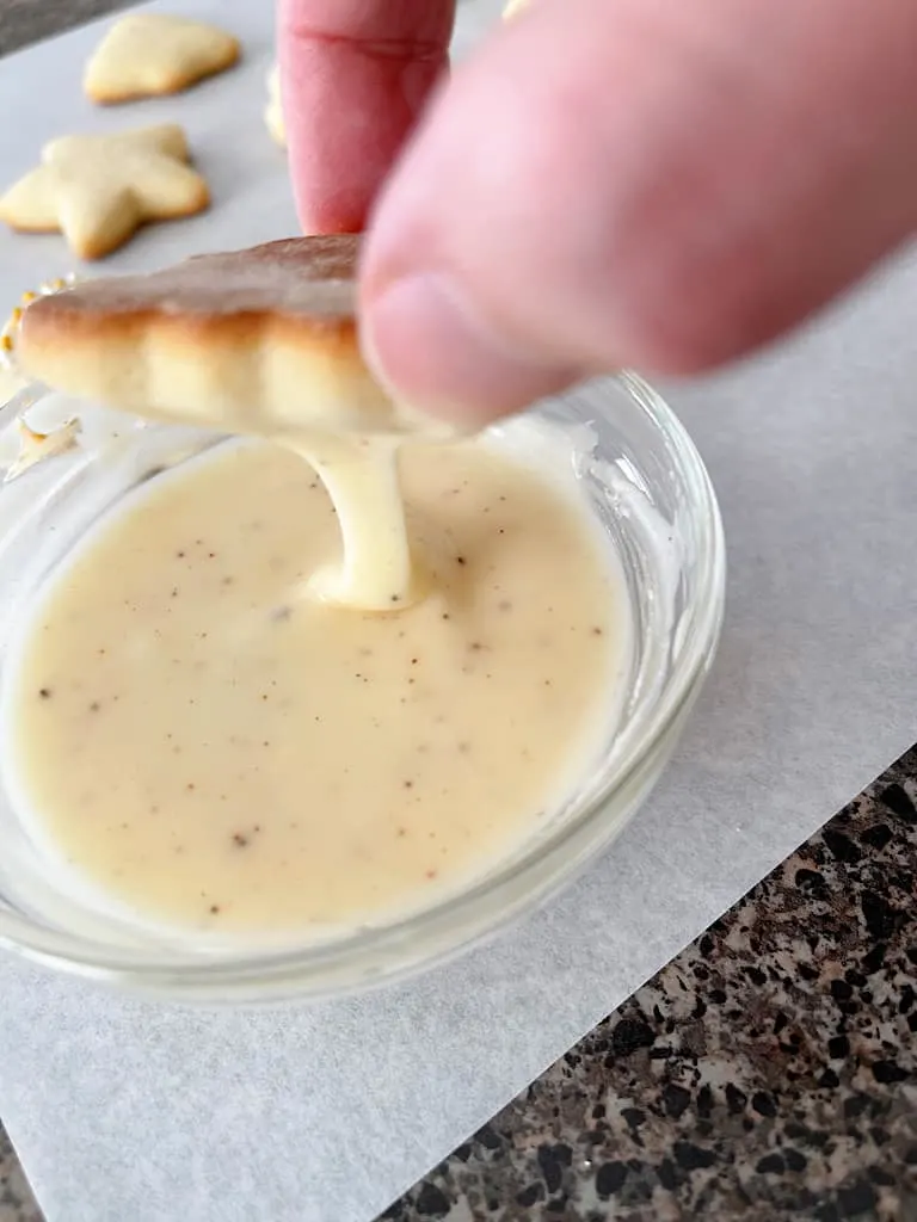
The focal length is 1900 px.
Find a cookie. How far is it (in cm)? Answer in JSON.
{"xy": [221, 341], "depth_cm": 24.4}
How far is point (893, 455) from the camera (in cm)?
34.6
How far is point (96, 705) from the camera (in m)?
0.32
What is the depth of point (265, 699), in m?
0.31
